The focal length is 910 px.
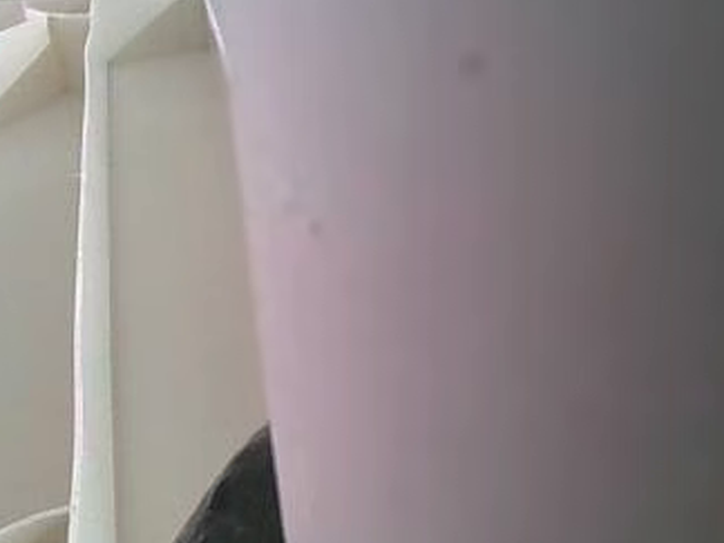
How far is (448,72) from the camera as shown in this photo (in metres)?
0.048

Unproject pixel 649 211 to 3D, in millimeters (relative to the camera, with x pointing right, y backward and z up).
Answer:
(15, -46, 3)

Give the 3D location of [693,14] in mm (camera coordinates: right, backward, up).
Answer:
(16, -43, 13)

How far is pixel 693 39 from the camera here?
0.144 ft

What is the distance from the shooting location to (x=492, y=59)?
0.047 metres

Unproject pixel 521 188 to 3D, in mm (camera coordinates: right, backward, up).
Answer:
(9, -48, 4)

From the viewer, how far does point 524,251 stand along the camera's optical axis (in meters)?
0.049

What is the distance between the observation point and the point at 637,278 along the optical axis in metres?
0.048

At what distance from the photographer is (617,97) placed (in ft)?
0.149

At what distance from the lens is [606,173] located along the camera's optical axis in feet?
0.152

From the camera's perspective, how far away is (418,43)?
49 mm

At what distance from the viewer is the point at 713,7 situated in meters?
0.043
